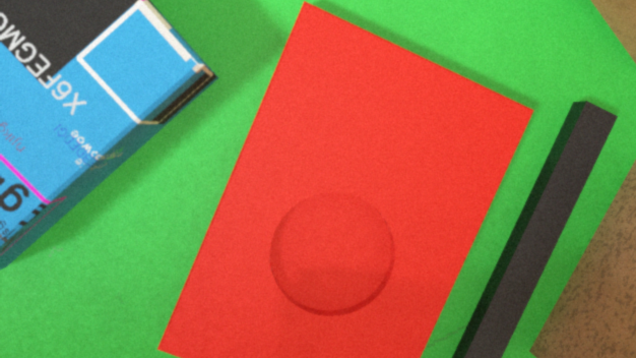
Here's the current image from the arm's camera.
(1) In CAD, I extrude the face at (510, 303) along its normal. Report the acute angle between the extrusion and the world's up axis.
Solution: About 0°
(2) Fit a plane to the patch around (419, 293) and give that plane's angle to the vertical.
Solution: About 90°
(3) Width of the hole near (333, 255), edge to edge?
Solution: About 3 centimeters
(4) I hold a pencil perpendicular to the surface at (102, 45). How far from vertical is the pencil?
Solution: About 0°
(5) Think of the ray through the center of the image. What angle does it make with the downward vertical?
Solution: About 7°
